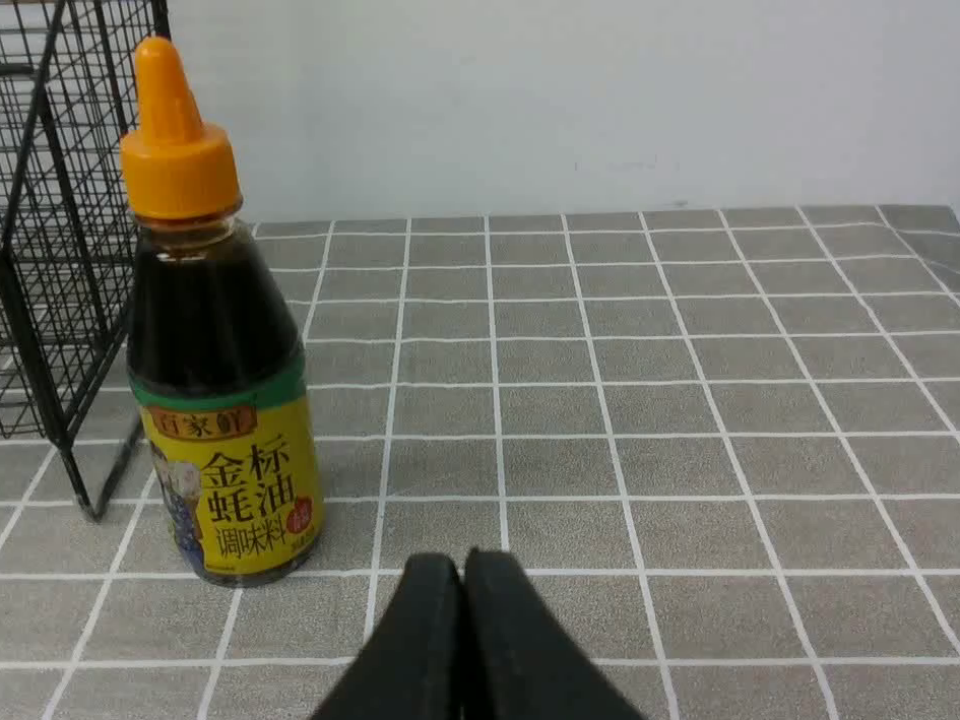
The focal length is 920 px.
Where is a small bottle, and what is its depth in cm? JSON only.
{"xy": [214, 346], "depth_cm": 27.3}
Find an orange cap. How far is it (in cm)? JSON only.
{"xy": [179, 164], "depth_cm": 24.8}
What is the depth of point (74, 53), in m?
0.498
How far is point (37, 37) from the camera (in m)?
0.522
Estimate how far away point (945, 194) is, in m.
0.566
